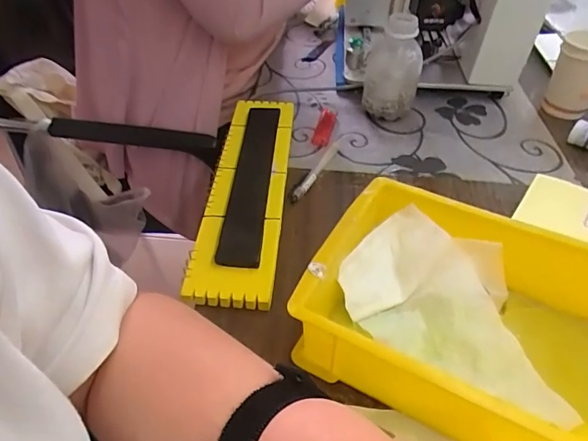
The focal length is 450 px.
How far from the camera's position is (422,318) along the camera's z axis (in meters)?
0.379

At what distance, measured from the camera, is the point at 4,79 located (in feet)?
2.327

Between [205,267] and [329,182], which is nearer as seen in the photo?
[205,267]

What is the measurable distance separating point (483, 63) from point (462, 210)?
0.358 m

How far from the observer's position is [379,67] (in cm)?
64.0

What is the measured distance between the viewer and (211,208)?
483mm

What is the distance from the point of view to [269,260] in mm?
428

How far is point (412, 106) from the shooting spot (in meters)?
0.662

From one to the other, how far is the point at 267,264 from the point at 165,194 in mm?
405

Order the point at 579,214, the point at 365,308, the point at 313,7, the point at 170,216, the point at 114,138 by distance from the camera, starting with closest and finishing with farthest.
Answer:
the point at 365,308 < the point at 579,214 < the point at 114,138 < the point at 170,216 < the point at 313,7

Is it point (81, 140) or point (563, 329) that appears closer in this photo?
point (563, 329)

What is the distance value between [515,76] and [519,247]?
379 mm

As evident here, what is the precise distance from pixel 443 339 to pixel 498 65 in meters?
0.463

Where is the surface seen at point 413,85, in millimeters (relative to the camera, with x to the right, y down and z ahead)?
(155, -176, 610)

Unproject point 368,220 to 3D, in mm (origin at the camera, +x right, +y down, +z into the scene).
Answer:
(65, 0, 406)

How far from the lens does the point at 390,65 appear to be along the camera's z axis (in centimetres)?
61.3

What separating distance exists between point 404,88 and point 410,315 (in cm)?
33.5

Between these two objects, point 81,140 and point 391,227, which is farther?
point 81,140

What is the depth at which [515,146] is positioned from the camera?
610mm

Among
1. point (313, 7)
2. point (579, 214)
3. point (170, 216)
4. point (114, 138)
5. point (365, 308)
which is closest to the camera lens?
point (365, 308)

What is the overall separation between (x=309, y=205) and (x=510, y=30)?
37.6 centimetres

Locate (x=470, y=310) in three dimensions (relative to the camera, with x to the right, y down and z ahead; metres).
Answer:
(0.138, 0.071, 0.370)

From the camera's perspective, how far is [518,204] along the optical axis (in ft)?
1.712
